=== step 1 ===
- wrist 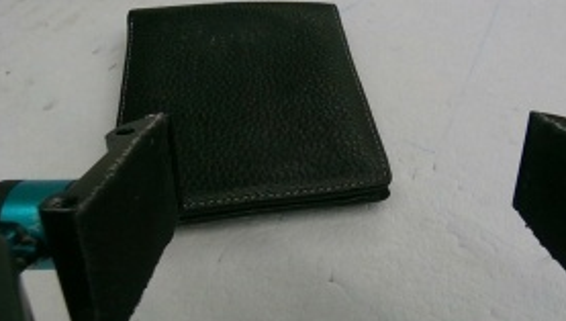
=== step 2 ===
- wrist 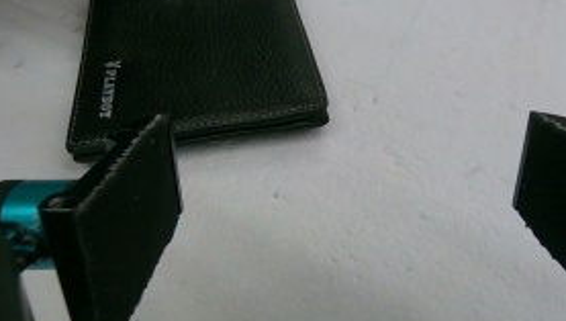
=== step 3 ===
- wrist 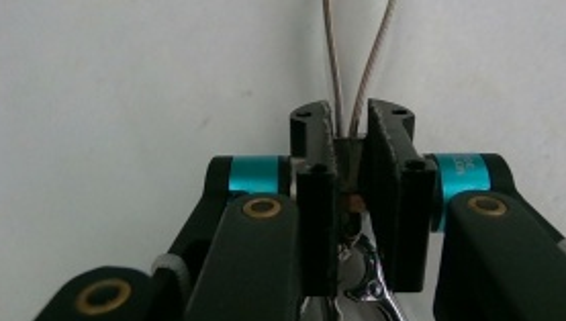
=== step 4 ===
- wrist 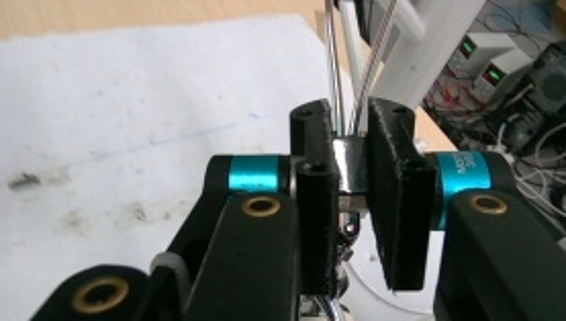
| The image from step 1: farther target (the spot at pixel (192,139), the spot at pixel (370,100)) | spot at pixel (370,100) |
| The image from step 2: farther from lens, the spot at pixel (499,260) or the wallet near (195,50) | wallet near (195,50) |
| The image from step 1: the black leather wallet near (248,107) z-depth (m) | 0.17 |
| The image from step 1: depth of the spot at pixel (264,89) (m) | 0.18 |
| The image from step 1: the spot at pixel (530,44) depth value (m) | 0.22 |
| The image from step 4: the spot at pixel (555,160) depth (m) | 1.41 |
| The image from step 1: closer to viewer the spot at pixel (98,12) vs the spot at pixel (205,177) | spot at pixel (205,177) |
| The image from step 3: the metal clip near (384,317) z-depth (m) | 0.09 |
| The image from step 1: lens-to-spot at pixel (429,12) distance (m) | 0.24 |
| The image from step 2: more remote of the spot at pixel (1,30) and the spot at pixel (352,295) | spot at pixel (1,30) |
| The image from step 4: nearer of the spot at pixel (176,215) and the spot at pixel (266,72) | spot at pixel (176,215) |
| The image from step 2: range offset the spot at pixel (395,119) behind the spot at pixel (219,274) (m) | 0.04 |
